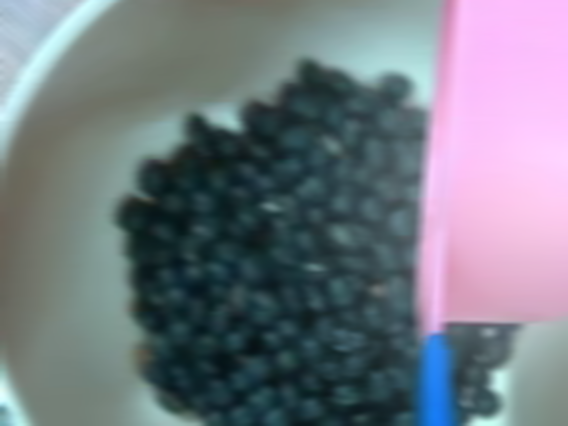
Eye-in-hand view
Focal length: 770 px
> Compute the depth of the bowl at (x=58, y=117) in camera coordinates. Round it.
21 centimeters
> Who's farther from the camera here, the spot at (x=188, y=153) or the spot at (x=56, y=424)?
The spot at (x=188, y=153)
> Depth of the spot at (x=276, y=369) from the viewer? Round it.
23 centimeters
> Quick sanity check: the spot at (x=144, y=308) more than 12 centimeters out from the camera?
Yes
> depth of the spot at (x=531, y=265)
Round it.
11 centimeters
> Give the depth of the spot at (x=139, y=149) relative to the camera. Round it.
24 centimeters
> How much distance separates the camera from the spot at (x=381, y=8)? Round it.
23 centimeters
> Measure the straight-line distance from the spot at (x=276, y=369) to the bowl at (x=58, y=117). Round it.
9 centimeters
